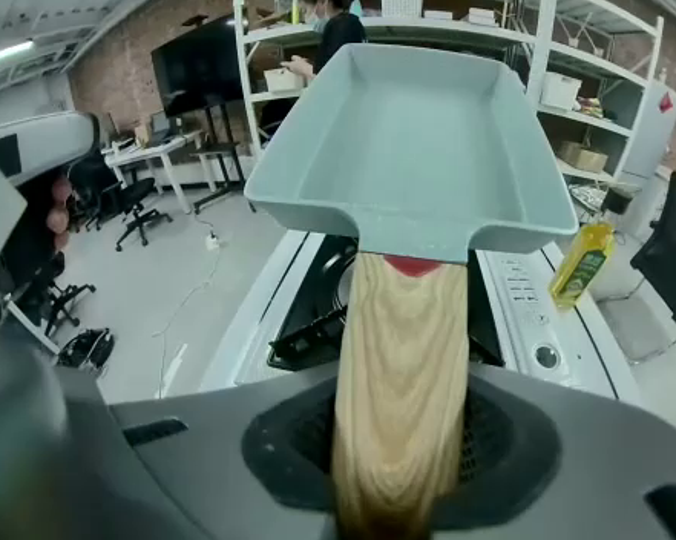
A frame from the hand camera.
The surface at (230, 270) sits 177.5 cm from the camera.
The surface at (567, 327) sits 23.6 cm from the camera.
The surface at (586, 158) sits 95.7 cm from the camera.
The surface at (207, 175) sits 278.2 cm from the camera.
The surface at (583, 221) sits 130.9 cm from the camera.
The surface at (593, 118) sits 75.3 cm from the camera.
